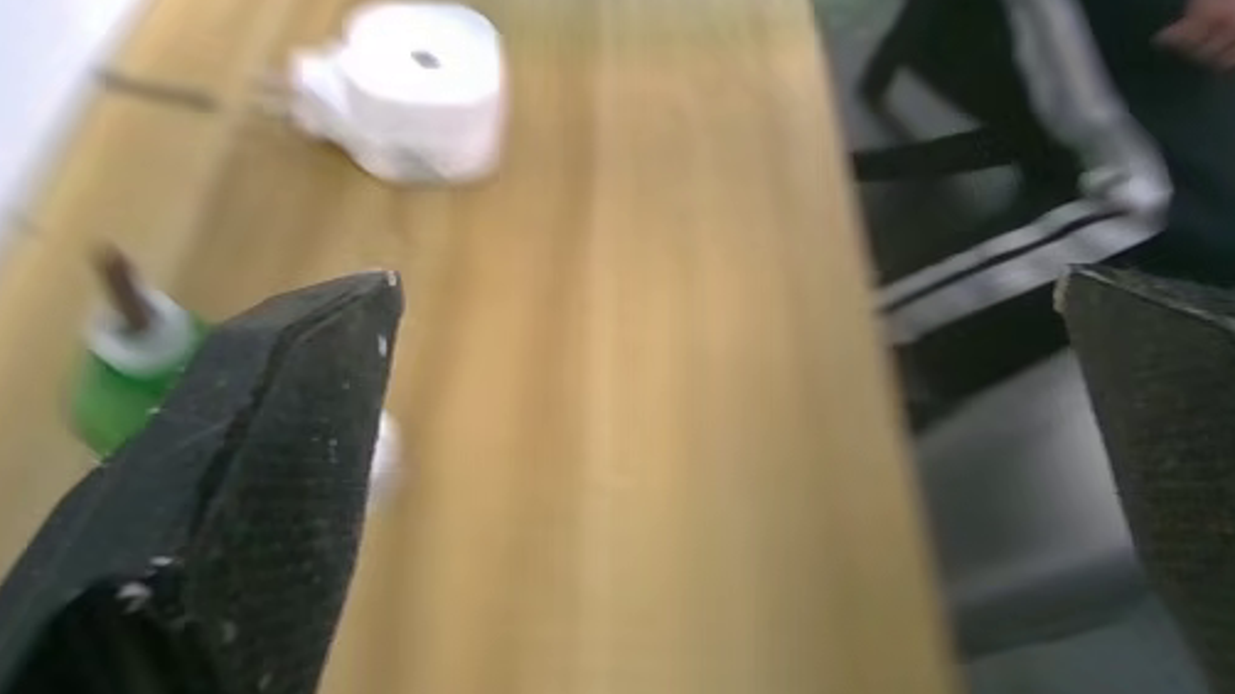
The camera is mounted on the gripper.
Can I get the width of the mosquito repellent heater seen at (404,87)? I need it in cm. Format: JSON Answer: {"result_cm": 8.1}
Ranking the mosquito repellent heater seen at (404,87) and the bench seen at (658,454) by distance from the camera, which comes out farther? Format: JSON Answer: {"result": "mosquito repellent heater"}
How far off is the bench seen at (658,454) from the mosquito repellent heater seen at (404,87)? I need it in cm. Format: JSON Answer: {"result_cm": 15.5}
